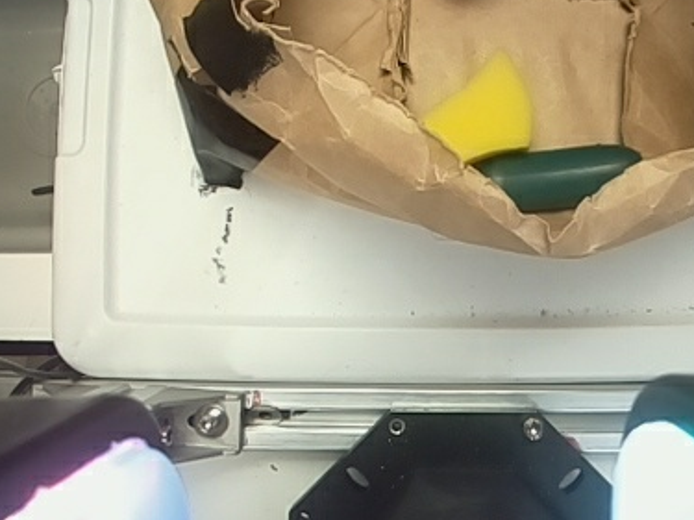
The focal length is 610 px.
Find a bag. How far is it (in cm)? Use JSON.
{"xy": [672, 15], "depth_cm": 28.7}
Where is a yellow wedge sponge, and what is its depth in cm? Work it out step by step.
Location: (483, 121)
Edges: (464, 89), (518, 148)
Apparent size = √((518 - 464)² + (148 - 89)²) = 80 px
Real size ≈ 3.4 cm
Distance = focal length × real size / apparent size = 610 × 3.4 / 80 = 25.9 cm
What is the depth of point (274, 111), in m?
0.182
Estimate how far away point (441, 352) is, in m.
0.283
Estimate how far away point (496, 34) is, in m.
0.289
